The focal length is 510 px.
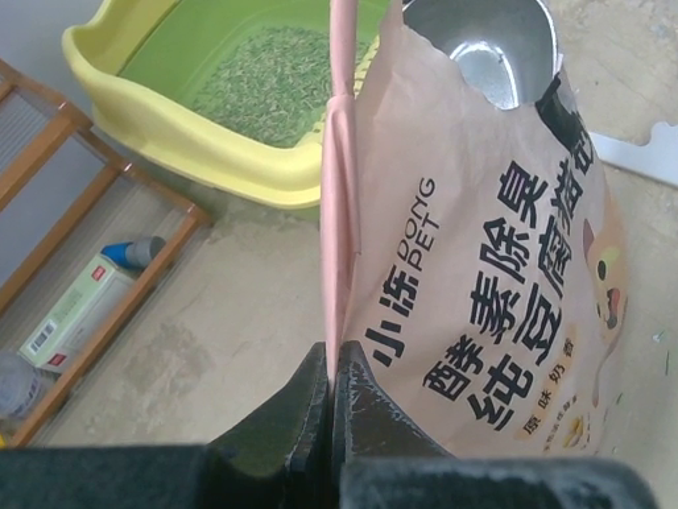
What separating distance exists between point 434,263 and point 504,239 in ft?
0.13

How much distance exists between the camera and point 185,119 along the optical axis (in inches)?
17.02

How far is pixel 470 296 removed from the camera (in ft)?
0.60

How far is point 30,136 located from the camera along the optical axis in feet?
1.76

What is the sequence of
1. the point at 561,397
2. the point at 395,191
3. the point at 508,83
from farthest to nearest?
1. the point at 508,83
2. the point at 561,397
3. the point at 395,191

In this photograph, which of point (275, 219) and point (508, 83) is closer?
point (508, 83)

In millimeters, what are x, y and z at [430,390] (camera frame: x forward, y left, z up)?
(174, -32, -47)

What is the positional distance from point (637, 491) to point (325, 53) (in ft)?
2.02

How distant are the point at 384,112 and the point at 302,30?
1.683 feet

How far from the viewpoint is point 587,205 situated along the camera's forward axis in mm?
240

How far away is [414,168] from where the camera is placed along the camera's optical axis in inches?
6.89

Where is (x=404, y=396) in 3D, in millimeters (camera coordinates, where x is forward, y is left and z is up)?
(167, -22, -47)

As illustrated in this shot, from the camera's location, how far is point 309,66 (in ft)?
1.93

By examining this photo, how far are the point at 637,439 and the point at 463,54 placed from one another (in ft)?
0.89

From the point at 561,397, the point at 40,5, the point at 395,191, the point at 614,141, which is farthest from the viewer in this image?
the point at 40,5

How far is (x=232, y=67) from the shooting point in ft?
2.13

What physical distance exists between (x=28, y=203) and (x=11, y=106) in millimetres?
124

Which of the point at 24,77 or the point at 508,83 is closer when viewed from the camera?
the point at 508,83

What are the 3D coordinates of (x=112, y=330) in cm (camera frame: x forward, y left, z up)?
(50.1, 21.7, -7.3)

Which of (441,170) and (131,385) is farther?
(131,385)

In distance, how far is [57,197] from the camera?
615mm

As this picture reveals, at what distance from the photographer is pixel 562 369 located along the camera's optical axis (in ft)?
0.70

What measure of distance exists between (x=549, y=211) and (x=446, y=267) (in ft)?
0.22
